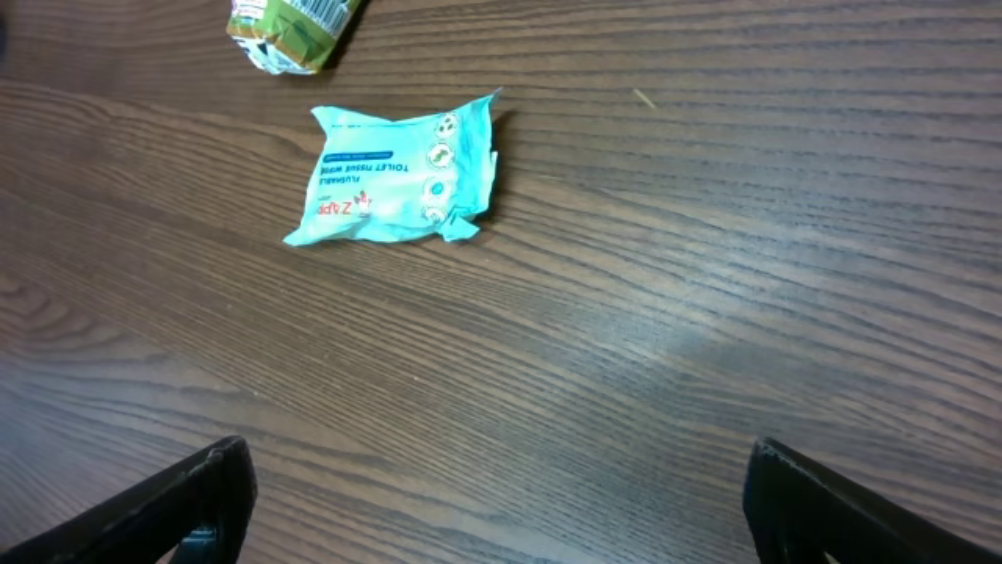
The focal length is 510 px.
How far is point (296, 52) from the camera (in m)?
0.287
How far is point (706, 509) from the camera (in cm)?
21.2
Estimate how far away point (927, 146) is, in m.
0.198
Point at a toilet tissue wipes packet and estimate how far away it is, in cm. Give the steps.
Position in the image: (401, 180)
Endpoints: (389, 121), (392, 242)
Size in the image = sqrt((392 - 389)**2 + (242 - 121)**2) = 121 px
True size ~ 6.3 cm
Depth = focal length * true size / size in the image = 510 * 6.3 / 121 = 26.6 cm
